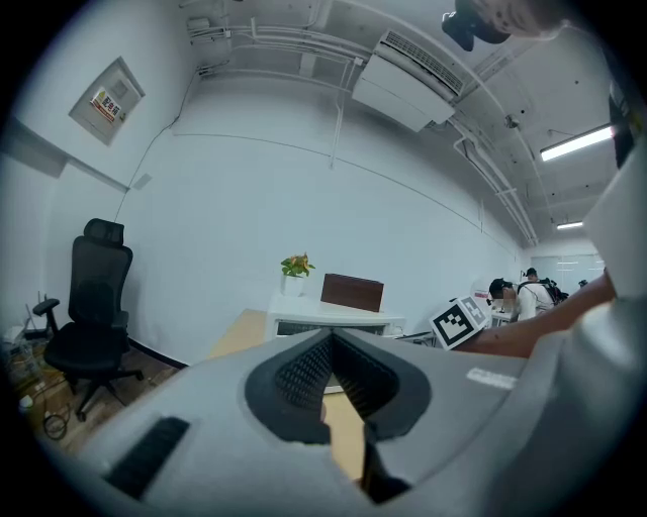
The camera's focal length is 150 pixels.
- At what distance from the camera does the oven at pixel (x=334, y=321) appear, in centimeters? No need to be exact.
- 37 centimeters, roughly.
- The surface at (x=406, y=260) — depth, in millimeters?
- The camera is 1394 millimeters from the surface at (x=406, y=260).
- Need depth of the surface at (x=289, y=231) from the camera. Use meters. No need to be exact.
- Looks like 1.14 meters.
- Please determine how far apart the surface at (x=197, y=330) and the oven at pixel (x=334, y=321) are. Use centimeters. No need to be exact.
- That's roughly 125 centimeters.
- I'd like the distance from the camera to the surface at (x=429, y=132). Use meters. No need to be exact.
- 1.64 meters or so.
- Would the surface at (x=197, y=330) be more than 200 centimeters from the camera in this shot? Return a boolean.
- False
